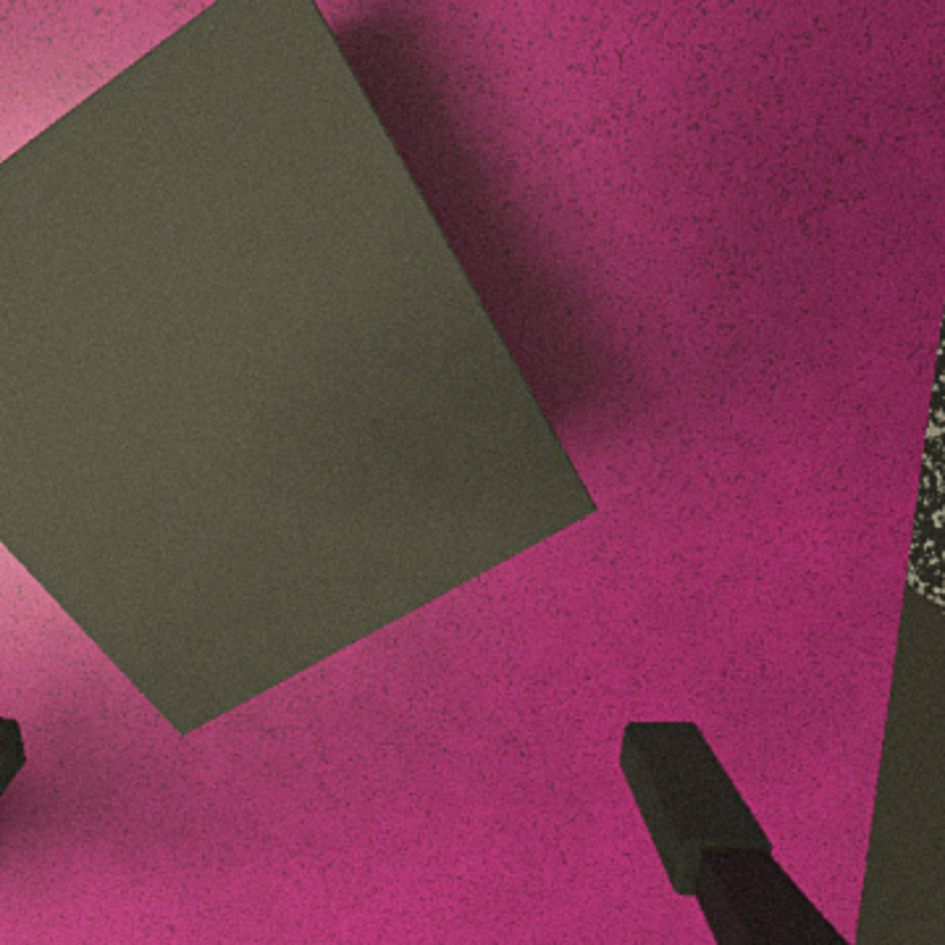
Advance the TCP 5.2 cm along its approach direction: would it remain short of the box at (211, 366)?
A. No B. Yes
B. Yes
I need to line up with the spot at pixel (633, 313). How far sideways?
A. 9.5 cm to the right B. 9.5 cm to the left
A. 9.5 cm to the right
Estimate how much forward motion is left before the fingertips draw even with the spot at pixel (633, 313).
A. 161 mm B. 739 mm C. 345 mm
A. 161 mm
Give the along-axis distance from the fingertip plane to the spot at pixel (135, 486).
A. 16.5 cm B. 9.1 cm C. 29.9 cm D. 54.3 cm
B. 9.1 cm
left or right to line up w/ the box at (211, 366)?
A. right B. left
B. left
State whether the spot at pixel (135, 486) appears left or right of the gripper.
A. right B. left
B. left
